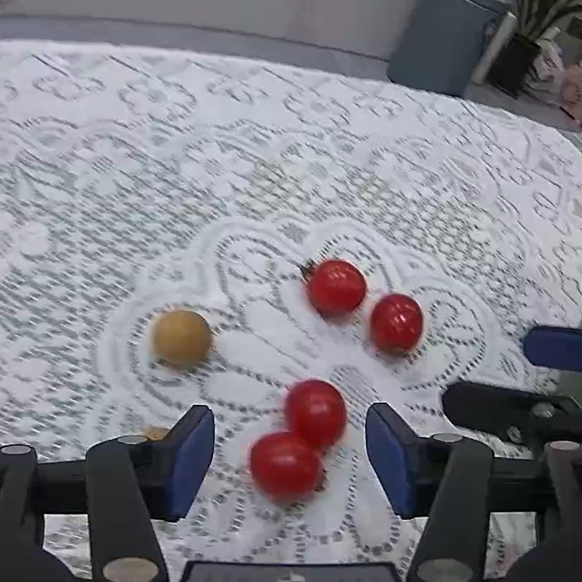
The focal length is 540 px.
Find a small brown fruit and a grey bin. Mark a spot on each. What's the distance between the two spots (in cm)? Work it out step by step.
Small brown fruit: pixel (181, 336), depth ≈ 23.9 cm
Grey bin: pixel (460, 12), depth ≈ 129.9 cm
Difference in the image plane ≈ 95.1 cm
Depth difference = 129.9 - 23.9 = 106.0 cm
Straight-line distance = sqrt(difference in the image plane^2 + depth difference^2) = sqrt(95.1^2 + 106.0^2) = 142.4 cm
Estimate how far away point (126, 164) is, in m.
0.33
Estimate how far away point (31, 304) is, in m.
0.24
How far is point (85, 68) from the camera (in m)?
0.39
